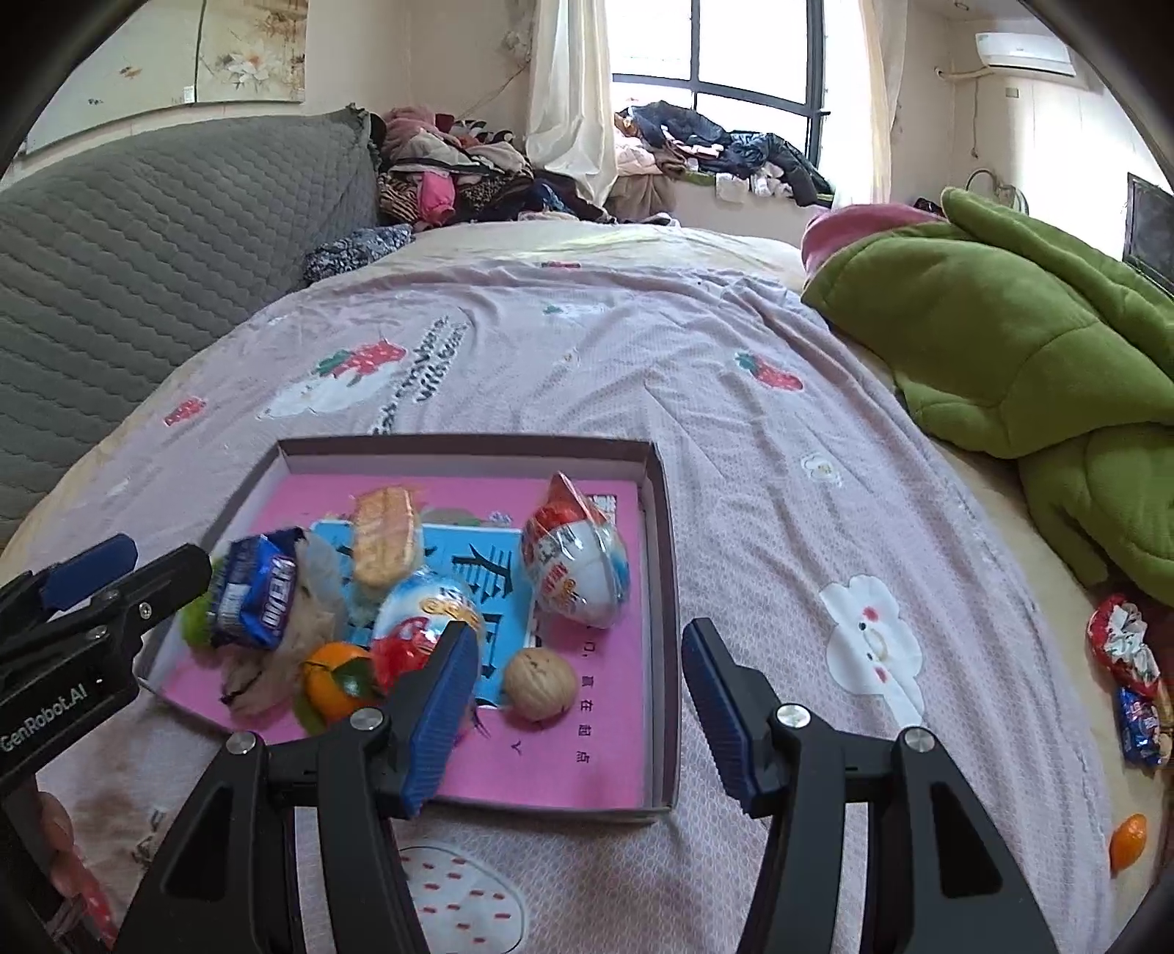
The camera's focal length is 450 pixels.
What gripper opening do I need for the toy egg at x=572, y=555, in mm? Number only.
59

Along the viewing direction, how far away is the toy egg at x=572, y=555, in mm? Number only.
198

